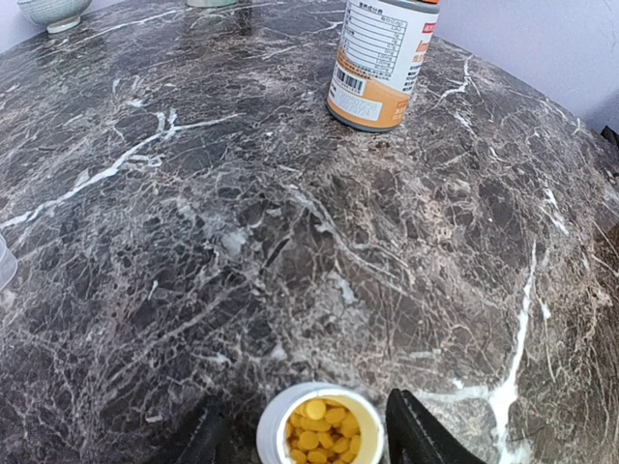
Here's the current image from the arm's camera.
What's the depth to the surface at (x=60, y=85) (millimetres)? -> around 209 millimetres
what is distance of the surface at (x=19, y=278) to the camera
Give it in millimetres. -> around 112 millimetres
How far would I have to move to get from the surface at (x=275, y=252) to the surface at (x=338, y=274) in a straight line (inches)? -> around 1.1 inches
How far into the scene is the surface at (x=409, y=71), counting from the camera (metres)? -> around 0.165 metres
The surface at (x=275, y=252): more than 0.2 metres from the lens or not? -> no
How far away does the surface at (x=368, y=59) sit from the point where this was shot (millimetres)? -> around 161 millimetres
